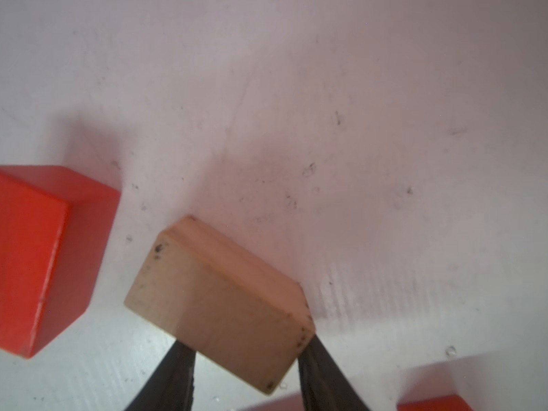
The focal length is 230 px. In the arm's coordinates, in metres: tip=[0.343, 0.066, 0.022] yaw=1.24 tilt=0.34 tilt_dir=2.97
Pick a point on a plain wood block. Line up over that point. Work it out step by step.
Plain wood block: pixel (215, 302)
Spot straight below the gripper: (251, 336)
Offset right in the image ≈ -0.011 m
Offset up in the image ≈ 0.025 m
Image right, in the arm's axes = (cos(yaw), sin(yaw)) = (cos(1.24), sin(1.24)) = (0.325, 0.946)
Image up, in the arm's axes = (-sin(yaw), cos(yaw)) = (-0.946, 0.325)
Move = offset right · image right + offset up · image up = -0.011 · (0.325, 0.946) + 0.025 · (-0.946, 0.325) = (-0.027, -0.002) m
Target = tip + move = (0.343, 0.066) + (-0.027, -0.002) = (0.316, 0.064) m
Distance to move = √((-0.027)² + (-0.002)²) = 0.027 m
Lined up already (within 0.02 m)? 0.027 ≥ 0.02, so no
